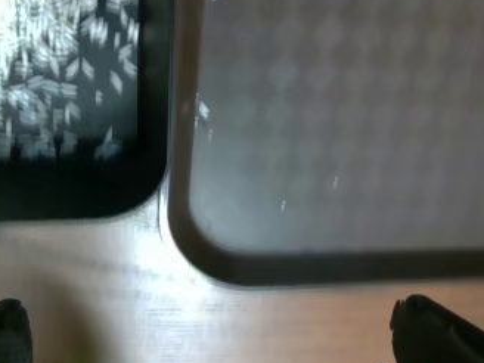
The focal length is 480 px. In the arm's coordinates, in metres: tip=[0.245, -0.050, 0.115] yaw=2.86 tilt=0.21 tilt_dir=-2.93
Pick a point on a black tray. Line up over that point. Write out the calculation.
Black tray: pixel (291, 106)
Spot straight below the gripper: (162, 159)
Gap right in the picture ≈ 0.061 m
Gap up in the picture ≈ 0.009 m
Picture right, in the arm's axes = (cos(yaw), sin(yaw)) = (cos(2.86), sin(2.86)) = (-0.961, 0.278)
Picture up, in the arm's axes = (-sin(yaw), cos(yaw)) = (-0.278, -0.961)
Move = gap right * picture right + gap up * picture up = 0.061 * (-0.961, 0.278) + 0.009 * (-0.278, -0.961) = (-0.061, 0.008) m
Target = tip + move = (0.245, -0.050) + (-0.061, 0.008) = (0.184, -0.042) m
Length of the move = sqrt((-0.061)^2 + 0.008^2) = 0.062 m
Already lined up (within 0.02 m)? 0.062 >= 0.02, so no
